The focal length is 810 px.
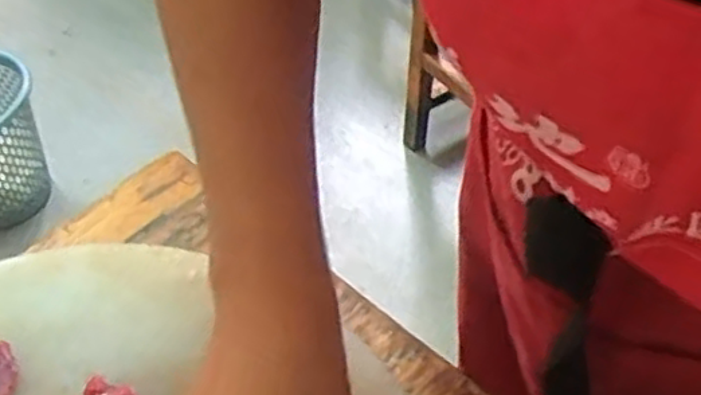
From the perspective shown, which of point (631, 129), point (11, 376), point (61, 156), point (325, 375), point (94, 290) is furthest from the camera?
point (61, 156)

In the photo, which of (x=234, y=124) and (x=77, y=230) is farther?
(x=77, y=230)

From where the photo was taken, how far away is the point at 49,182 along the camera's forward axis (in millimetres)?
1682

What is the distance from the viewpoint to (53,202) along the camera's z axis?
5.524 ft

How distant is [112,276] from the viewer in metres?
0.499

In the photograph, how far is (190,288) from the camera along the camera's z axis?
0.489m

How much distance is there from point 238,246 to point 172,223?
252 mm

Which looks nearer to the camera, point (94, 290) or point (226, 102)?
point (226, 102)

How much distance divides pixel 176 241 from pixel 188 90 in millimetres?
240

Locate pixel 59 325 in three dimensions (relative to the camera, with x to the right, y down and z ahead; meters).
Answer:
(-0.176, 0.077, 0.473)

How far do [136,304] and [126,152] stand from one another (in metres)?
1.415

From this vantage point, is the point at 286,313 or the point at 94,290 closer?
the point at 286,313

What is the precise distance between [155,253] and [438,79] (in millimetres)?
1129

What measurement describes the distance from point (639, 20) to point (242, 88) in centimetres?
19.1

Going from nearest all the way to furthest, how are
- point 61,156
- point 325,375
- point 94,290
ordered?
point 325,375
point 94,290
point 61,156

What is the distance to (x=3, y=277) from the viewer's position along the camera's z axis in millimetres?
489

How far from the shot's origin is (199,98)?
0.315 m

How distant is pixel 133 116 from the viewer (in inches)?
73.66

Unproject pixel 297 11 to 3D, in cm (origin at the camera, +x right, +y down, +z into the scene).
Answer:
(-2.1, -7.1, 31.5)

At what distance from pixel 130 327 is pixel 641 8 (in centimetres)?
39.1

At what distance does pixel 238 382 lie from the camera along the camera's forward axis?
29.3 centimetres

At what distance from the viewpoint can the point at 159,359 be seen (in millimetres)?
455

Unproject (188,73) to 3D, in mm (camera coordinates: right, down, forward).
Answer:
(-64, -49, 317)
